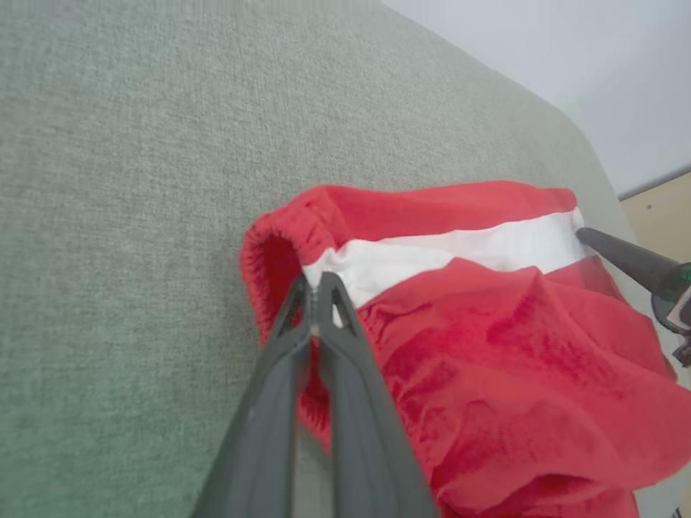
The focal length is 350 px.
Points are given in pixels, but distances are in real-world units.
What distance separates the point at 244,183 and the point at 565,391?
0.180 metres

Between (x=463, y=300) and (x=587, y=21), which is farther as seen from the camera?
(x=587, y=21)

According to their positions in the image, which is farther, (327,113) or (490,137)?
(490,137)

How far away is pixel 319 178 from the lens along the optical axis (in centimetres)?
16.2

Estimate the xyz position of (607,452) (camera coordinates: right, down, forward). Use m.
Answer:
(0.113, 0.084, 0.152)

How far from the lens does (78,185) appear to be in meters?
0.097

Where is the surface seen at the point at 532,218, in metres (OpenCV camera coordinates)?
(0.137, -0.030, 0.268)

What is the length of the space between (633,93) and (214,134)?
34.93 inches

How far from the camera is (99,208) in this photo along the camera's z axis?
0.325 ft

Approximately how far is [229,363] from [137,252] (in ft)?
0.150

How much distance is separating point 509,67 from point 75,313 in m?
0.694

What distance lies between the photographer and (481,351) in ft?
0.568

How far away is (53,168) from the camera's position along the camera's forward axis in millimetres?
95

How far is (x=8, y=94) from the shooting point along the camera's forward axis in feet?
0.307

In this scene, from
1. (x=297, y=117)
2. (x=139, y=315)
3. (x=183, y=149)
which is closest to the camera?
(x=139, y=315)

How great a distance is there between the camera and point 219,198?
0.126 metres

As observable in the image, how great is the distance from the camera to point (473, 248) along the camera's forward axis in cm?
21.0

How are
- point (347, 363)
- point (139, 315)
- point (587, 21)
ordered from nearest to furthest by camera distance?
point (347, 363) → point (139, 315) → point (587, 21)

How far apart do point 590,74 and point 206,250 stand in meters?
0.782

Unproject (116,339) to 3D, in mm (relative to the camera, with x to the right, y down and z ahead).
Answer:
(-65, 23, 91)

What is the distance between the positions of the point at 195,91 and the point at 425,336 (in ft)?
0.460

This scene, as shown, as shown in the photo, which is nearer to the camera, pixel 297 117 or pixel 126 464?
pixel 126 464

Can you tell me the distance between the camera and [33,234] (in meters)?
0.086
